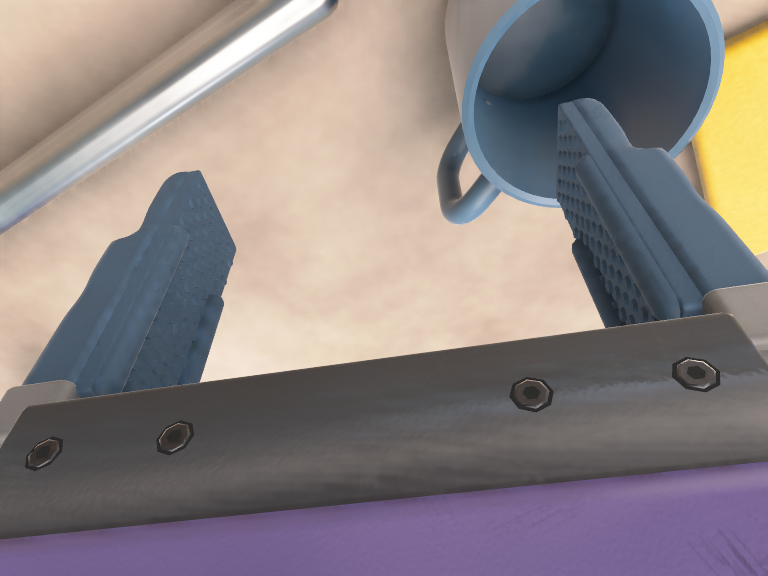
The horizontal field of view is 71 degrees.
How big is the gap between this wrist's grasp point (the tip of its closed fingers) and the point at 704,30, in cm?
11.3

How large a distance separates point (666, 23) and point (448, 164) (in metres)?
0.103

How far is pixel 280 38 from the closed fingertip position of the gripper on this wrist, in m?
0.089

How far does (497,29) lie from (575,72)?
11.7cm

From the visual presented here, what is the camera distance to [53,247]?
340 millimetres

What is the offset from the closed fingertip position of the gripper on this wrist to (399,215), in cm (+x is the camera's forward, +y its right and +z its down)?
(17.4, 1.0, -1.4)

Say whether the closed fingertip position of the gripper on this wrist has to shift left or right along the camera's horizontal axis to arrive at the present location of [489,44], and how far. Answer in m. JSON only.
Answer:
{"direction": "right", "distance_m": 0.033}

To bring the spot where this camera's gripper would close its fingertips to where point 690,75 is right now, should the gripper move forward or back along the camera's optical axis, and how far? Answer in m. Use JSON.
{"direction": "forward", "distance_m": 0.036}

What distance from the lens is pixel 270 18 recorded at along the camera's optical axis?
196mm

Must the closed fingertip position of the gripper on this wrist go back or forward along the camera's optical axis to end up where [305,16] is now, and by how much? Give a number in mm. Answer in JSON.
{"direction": "forward", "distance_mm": 45}

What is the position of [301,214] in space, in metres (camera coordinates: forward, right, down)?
(0.324, -0.049, -0.044)

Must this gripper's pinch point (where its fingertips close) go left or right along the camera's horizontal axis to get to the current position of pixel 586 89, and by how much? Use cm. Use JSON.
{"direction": "right", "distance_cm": 9.5}

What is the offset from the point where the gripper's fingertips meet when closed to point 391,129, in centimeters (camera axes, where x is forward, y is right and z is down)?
(13.7, 0.5, -5.5)

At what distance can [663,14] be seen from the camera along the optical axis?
0.196 meters

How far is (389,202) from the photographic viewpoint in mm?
318

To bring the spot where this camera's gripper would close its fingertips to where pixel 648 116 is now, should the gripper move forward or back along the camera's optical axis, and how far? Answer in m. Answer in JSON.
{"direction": "forward", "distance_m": 0.058}

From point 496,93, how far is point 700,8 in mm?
115

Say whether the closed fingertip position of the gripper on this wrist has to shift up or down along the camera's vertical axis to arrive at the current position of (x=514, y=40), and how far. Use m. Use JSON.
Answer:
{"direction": "up", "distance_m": 0.086}

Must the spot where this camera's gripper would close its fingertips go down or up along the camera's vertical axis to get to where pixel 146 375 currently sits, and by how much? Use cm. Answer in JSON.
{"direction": "down", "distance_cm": 4.7}

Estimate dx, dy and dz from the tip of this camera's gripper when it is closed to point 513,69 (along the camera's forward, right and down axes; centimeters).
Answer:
(11.0, 6.3, -7.6)
